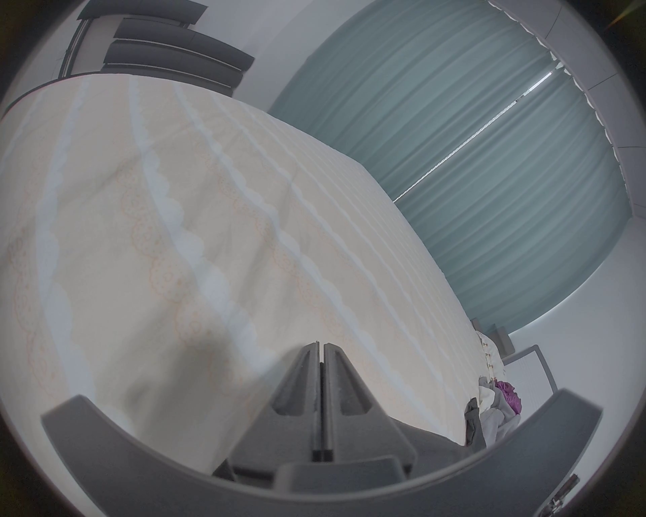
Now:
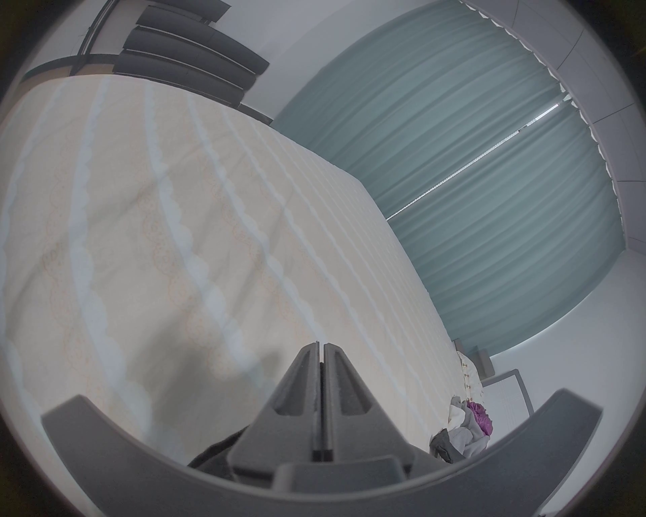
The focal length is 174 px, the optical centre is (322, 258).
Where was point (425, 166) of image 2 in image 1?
[426, 144]
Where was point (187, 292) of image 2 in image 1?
[177, 276]
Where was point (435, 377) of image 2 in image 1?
[463, 358]
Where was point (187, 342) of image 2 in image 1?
[178, 345]
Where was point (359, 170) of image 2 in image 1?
[359, 155]
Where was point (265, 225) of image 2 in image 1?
[272, 198]
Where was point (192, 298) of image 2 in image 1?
[184, 284]
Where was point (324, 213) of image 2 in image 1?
[333, 190]
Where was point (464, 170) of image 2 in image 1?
[467, 144]
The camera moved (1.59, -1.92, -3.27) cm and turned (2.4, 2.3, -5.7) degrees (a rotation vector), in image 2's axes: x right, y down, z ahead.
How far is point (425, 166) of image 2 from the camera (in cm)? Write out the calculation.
Match in image 1: (426, 144)
Lens distortion: too large to triangulate
Depth ≈ 116.7 cm
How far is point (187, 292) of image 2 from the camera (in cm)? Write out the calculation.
Match in image 1: (177, 276)
Lens distortion: too large to triangulate
Depth ≈ 10.3 cm
